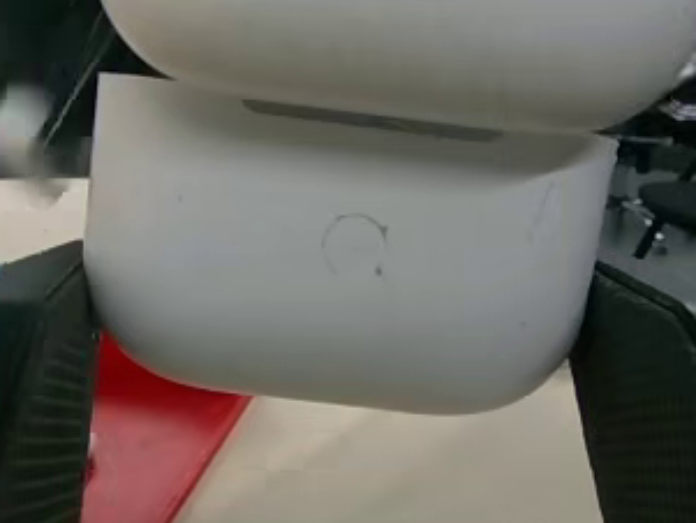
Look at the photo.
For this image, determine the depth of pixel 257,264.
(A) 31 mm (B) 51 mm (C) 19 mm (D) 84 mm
(D) 84 mm
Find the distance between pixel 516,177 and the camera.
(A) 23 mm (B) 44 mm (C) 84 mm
(C) 84 mm
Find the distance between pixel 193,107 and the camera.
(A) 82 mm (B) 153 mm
(A) 82 mm
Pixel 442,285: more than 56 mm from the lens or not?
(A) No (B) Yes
(B) Yes
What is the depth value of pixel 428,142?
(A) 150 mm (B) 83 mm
(B) 83 mm
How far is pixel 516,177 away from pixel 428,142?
9 mm.
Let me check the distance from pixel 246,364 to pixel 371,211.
19 mm.
